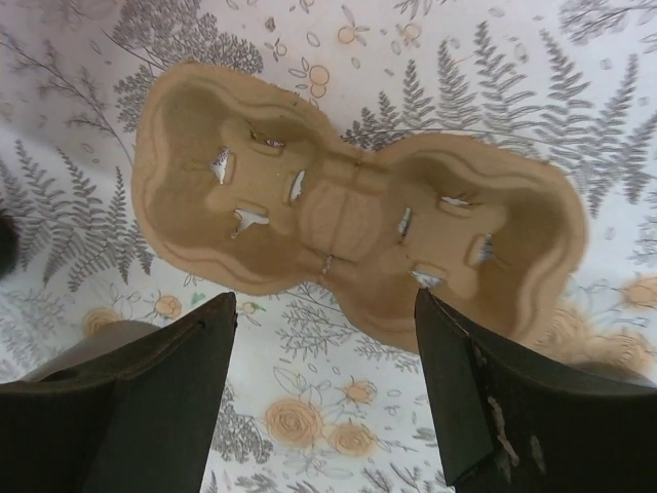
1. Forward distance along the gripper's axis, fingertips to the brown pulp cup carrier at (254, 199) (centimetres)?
9.6 cm
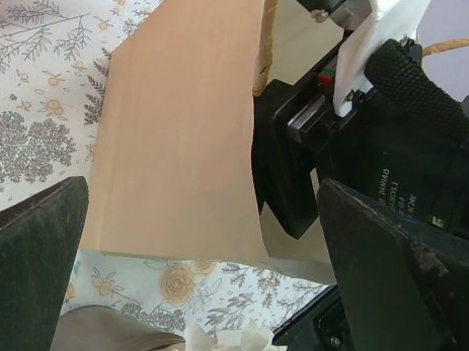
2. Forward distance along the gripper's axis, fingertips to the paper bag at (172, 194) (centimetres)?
3.6 cm
